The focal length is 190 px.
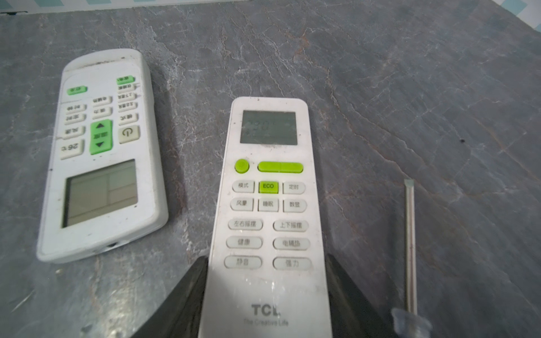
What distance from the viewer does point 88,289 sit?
0.312 feet

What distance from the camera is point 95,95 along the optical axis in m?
0.129

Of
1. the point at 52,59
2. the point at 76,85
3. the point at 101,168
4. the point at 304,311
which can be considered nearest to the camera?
the point at 304,311

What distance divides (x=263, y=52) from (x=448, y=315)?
0.221 metres

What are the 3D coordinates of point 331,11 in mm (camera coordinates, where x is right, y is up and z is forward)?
(81, 173, 233)

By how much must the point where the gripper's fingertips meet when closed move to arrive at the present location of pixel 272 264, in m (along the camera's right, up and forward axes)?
(0.004, 0.006, -0.007)

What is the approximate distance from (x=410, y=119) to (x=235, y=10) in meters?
0.215

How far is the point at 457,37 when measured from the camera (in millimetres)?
220

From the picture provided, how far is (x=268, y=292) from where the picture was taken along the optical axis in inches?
3.21

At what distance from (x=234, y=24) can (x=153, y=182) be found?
0.186 m

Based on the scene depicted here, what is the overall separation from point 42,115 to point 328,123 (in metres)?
0.217

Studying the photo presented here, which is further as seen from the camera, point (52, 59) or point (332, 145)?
point (52, 59)

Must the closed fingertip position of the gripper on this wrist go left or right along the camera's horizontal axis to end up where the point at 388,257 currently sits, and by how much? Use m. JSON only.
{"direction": "right", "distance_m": 0.071}

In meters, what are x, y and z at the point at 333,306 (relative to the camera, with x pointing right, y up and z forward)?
(0.023, -0.046, 0.063)

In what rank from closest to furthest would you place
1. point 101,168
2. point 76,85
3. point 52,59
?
point 101,168
point 76,85
point 52,59

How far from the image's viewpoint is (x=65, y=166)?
0.106 m

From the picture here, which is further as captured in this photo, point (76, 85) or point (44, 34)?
point (44, 34)

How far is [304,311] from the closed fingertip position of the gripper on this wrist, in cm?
2.4

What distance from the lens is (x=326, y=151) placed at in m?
0.140

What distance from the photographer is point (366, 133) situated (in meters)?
0.149

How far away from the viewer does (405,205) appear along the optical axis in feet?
0.402

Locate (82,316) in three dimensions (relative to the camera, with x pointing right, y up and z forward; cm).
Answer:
(-8.7, -6.9, 9.0)

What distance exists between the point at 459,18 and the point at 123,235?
404mm

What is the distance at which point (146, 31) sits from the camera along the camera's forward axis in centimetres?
19.5

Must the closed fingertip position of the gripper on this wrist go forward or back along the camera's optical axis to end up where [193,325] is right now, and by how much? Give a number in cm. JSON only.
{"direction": "back", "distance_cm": 3.6}

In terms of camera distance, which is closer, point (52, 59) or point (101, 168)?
point (101, 168)

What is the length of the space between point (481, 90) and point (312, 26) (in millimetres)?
175
